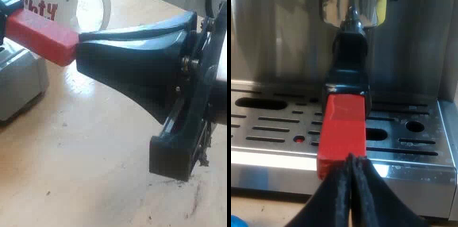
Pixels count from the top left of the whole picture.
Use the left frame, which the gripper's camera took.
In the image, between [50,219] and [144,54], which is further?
[50,219]

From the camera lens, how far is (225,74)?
265mm

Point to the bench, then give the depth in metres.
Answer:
(92,196), 0.402 metres

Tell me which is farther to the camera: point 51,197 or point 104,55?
point 51,197

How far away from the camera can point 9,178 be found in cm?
40.0

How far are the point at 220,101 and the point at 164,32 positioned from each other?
0.052 metres

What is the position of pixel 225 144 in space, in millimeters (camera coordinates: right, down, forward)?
(112, 31, 483)

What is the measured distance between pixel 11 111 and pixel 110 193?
0.116 metres

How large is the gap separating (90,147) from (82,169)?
29mm

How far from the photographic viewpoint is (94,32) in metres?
0.292

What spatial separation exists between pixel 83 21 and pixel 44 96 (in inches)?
6.46

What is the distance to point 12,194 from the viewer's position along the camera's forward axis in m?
0.388

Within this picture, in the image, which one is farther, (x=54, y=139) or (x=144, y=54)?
(x=54, y=139)

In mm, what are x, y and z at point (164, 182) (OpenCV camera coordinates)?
(45, 61, 429)

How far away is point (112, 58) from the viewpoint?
0.281m

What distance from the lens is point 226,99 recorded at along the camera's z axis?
0.274 meters

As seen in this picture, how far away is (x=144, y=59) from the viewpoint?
27.2 cm

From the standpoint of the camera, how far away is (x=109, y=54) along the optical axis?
281mm
